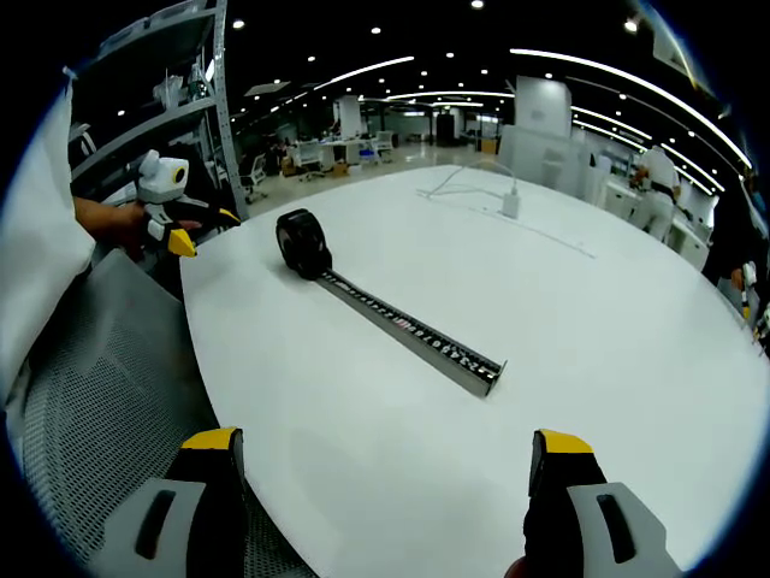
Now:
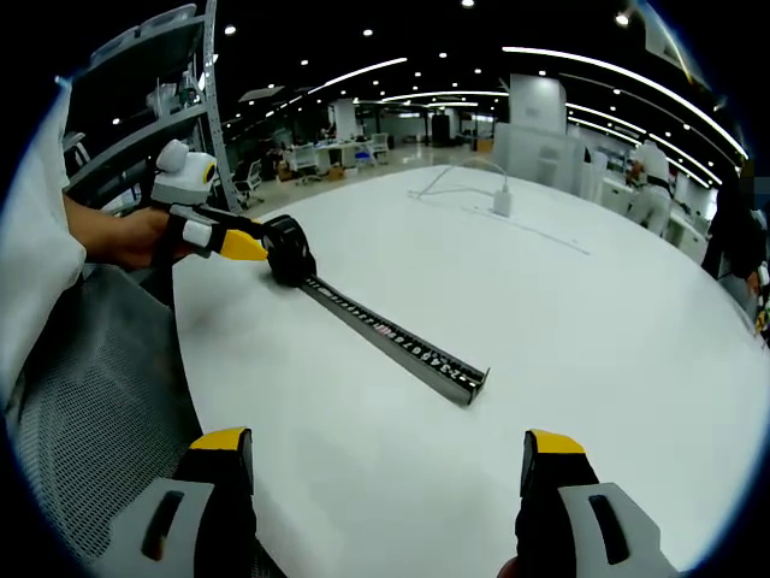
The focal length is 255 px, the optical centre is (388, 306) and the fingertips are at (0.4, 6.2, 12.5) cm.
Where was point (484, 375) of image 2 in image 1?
[501, 367]
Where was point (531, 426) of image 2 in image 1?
[540, 426]
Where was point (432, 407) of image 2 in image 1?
[449, 399]
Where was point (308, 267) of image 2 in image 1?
[324, 262]
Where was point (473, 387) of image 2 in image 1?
[491, 378]
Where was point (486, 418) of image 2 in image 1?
[502, 410]
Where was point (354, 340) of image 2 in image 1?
[373, 333]
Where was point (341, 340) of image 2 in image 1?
[358, 333]
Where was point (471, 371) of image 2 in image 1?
[489, 364]
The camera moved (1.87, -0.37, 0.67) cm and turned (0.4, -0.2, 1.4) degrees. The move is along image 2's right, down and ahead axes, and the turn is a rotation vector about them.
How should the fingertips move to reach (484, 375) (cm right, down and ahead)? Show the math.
Match in image 1: (501, 367)
Lens distortion: too large to triangulate
Estimated depth ≈ 17.8 cm
Right of the camera ≈ 7.2 cm
Down from the camera ≈ 5.2 cm
Offset = (right, down, depth) - fingertips = (7.2, 5.2, 17.8) - (0.4, 6.2, 12.5) = (6.8, -1.0, 5.3) cm
Between the fingers? no
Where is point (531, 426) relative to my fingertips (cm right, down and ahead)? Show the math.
Match in image 1: (540, 426)
Lens distortion: too large to triangulate
Estimated depth ≈ 14.8 cm
Right of the camera ≈ 10.3 cm
Down from the camera ≈ 8.7 cm
Offset = (right, down, depth) - fingertips = (10.3, 8.7, 14.8) - (0.4, 6.2, 12.5) = (9.9, 2.5, 2.3) cm
Between the fingers? no
